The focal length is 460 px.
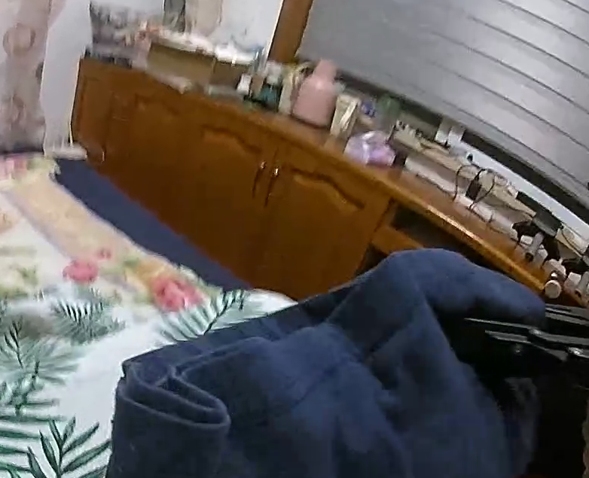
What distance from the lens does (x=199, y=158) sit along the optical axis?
1.673m

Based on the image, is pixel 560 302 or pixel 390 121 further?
pixel 390 121

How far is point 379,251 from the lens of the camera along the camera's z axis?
1.411 m

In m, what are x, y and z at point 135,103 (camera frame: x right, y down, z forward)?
(-0.613, -0.587, 1.817)

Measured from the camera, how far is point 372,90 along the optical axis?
1.818m

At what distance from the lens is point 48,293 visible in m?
0.697

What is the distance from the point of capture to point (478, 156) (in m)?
1.647

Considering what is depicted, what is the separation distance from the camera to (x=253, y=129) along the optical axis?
153.3 centimetres

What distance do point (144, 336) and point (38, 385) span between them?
91mm

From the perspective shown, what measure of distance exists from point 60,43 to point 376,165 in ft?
4.842

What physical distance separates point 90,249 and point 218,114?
2.827ft

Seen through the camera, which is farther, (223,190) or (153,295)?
(223,190)

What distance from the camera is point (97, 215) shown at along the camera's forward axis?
1042 mm

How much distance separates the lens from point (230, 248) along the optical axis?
1.655 m

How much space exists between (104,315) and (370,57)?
1556 millimetres

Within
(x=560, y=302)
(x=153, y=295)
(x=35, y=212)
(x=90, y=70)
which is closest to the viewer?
(x=560, y=302)

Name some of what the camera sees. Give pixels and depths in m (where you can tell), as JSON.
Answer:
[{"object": "long wooden cabinet", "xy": [248, 180], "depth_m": 1.571}, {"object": "navy garment", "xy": [331, 421]}]

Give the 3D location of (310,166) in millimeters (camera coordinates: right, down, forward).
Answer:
(57, -224, 1445)
